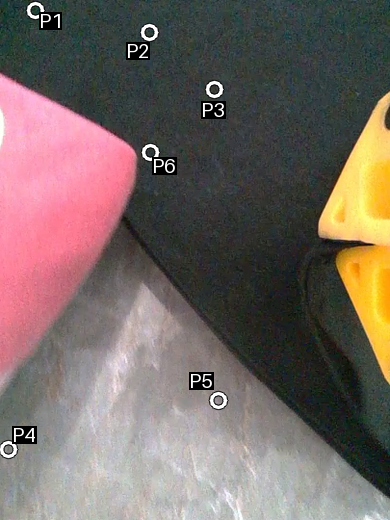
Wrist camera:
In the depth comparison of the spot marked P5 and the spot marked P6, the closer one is the spot marked P5.
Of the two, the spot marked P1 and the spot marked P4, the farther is the spot marked P1.
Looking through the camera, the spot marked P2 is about 224 millimeters away.
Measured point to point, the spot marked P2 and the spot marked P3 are 55 millimeters apart.
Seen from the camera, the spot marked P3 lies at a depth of 216 millimeters.
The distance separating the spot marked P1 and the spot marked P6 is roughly 117 millimeters.
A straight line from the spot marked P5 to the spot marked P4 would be 87 millimeters long.
